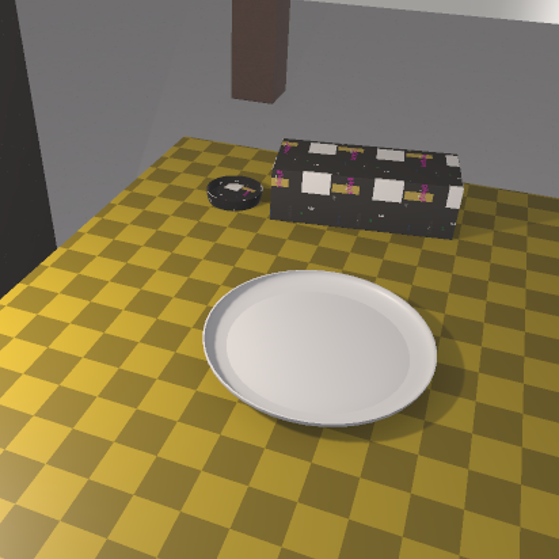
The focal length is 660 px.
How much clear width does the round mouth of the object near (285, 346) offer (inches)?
Approximately 9.8 inches.
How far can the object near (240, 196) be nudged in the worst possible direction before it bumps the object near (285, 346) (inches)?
Approximately 7.5 inches.
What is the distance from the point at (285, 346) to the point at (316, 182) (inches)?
Approximately 11.1 inches.
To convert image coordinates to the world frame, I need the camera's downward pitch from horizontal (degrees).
Approximately 35°.
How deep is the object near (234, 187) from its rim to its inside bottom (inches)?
Approximately 0.5 inches.
